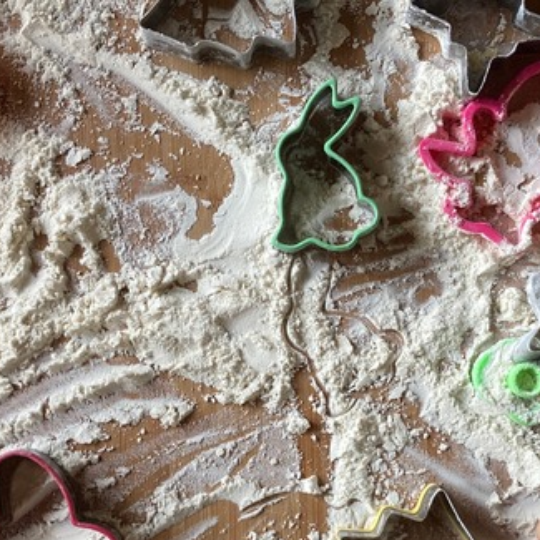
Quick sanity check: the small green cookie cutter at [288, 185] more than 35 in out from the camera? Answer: no
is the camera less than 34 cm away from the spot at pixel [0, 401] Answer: no
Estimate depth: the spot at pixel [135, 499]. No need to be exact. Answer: 49 cm
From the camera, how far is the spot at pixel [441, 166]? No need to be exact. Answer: 50 cm
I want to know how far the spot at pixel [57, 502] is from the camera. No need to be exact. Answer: 49 cm
